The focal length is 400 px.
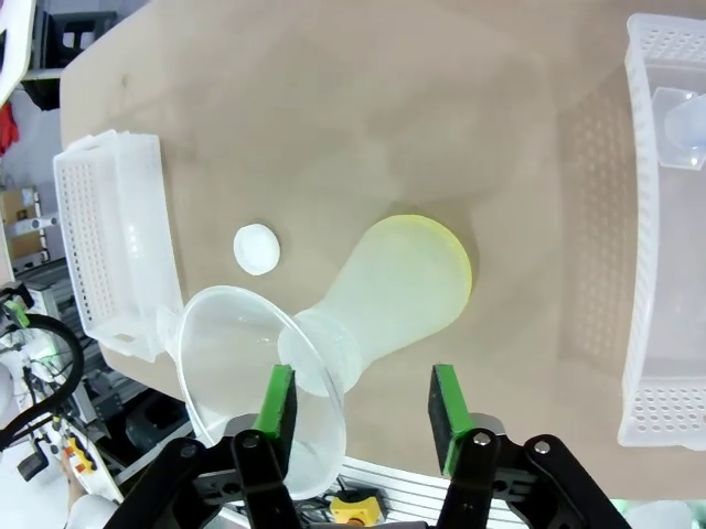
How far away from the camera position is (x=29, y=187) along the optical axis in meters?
2.72

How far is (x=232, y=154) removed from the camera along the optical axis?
40.2 cm

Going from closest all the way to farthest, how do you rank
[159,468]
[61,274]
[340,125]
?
[159,468] < [340,125] < [61,274]

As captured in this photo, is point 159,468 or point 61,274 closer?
point 159,468

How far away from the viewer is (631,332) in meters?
0.27

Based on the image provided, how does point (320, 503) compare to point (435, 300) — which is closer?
point (435, 300)

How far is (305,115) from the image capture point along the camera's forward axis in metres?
0.35

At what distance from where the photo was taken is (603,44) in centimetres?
22.6

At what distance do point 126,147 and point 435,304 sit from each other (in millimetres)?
380

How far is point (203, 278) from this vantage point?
1.549ft

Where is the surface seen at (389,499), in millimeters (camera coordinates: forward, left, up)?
(632, -61, -414)

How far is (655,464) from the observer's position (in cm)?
27.8

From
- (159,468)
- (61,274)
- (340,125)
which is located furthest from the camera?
(61,274)

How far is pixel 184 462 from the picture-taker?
3.40 inches

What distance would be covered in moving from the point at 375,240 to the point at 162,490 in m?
0.24

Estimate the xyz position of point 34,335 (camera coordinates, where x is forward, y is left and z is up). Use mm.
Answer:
(1329, 1408, -291)

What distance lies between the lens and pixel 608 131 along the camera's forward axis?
0.24m

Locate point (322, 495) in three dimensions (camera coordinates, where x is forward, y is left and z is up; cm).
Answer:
(67.7, 6.3, -43.2)

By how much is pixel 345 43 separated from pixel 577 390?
371mm

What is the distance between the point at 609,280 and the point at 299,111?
0.31 m

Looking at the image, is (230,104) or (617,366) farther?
(230,104)

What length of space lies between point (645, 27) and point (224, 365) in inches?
12.28

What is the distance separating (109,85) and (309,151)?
38.7 cm
